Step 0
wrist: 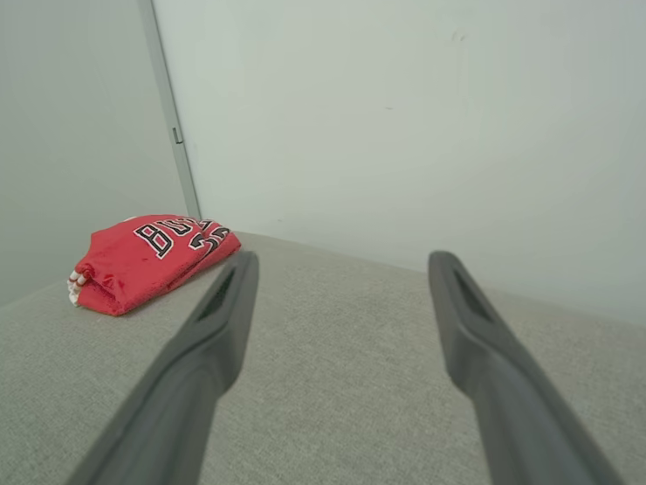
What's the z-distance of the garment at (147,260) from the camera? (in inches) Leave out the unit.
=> 19.4
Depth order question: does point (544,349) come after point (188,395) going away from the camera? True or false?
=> true
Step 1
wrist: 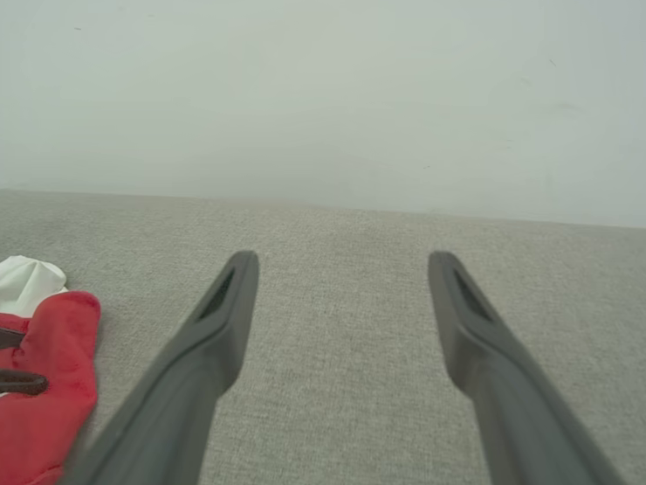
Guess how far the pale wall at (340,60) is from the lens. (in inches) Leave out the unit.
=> 20.9
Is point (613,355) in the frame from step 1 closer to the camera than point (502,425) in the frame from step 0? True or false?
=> false
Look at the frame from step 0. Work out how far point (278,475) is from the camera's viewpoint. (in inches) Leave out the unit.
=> 9.8
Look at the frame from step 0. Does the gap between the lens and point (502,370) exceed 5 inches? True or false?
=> false
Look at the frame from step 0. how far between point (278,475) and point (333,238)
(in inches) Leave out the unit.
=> 22.1
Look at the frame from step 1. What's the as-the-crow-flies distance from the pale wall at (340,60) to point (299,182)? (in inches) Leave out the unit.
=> 7.0
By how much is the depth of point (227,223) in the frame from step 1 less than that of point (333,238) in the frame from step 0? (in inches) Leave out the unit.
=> 15.5
